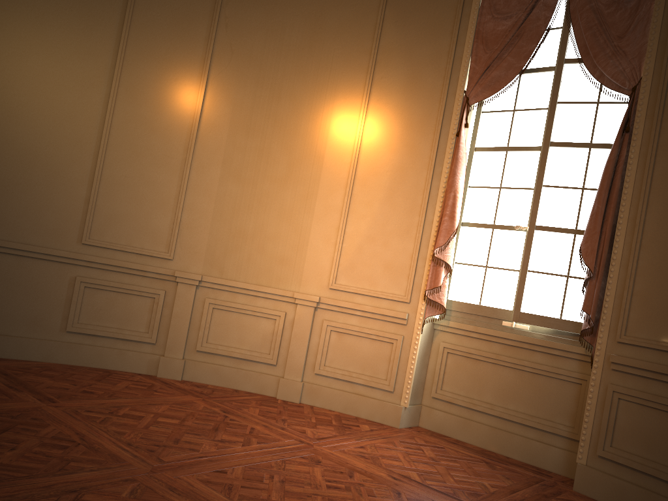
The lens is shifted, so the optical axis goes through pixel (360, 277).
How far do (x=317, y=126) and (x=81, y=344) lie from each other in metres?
2.62

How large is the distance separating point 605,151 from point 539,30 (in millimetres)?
1050

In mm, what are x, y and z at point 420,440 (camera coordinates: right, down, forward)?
(435, 1190, 4212)

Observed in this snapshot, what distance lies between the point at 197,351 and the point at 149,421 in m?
1.40

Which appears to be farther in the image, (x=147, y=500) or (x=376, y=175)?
(x=376, y=175)

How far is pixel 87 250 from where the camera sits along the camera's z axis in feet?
15.3

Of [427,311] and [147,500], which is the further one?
[427,311]

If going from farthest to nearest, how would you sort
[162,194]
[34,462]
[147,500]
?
[162,194], [34,462], [147,500]

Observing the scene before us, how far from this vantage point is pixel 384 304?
4647 millimetres

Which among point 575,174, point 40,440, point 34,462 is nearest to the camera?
point 34,462

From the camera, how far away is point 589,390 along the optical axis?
368 cm

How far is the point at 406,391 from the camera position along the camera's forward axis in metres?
4.51

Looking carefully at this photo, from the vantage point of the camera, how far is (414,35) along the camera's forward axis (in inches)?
187

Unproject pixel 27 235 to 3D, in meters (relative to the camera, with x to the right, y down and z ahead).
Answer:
(-2.58, -0.32, 4.47)

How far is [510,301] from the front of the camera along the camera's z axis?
14.3 feet

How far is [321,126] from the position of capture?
4.88 meters

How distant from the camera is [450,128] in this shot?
4.57 m

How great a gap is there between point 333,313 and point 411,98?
1.87 metres

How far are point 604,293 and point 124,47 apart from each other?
4110 millimetres

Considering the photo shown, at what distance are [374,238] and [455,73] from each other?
1.46m

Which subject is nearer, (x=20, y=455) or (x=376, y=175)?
(x=20, y=455)

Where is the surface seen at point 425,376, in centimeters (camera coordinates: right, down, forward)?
(52, 81, 472)

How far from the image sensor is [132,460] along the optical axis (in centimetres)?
278
